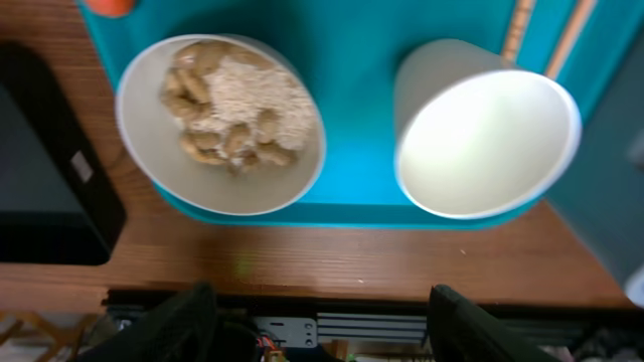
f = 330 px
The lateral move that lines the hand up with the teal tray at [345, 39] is 1.4 cm right.
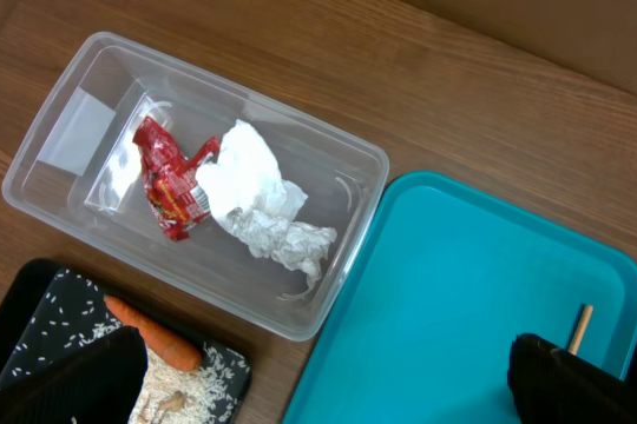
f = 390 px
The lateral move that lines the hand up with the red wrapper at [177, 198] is 16.3 cm left.
